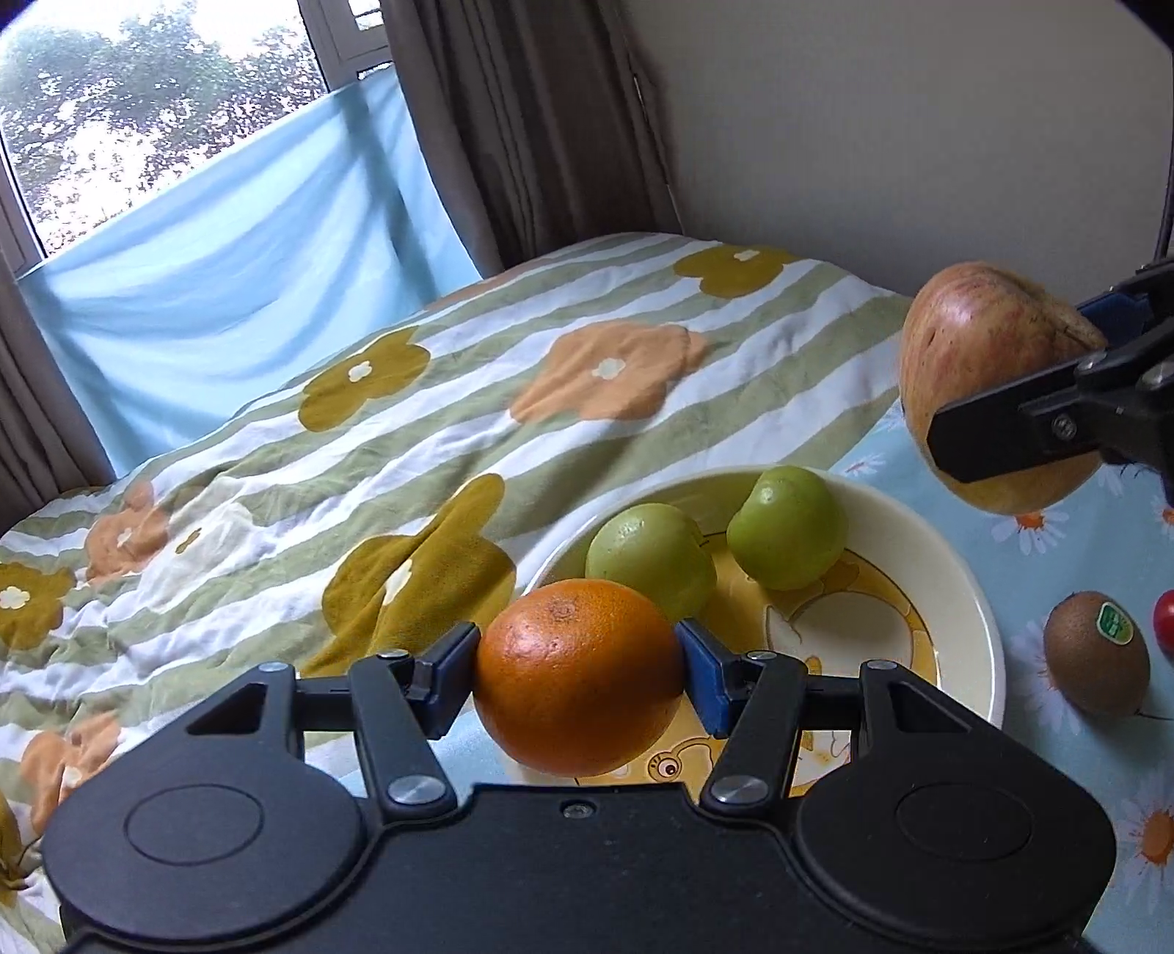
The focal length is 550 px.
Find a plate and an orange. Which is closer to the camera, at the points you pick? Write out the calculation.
Plate: pixel (899, 597), depth ≈ 21.0 cm
Orange: pixel (580, 667), depth ≈ 11.6 cm
Compare the depths: 11.6 < 21.0
Closer to the camera: orange
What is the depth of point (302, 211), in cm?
106.2
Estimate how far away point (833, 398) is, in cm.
57.7
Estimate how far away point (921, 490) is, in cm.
25.8
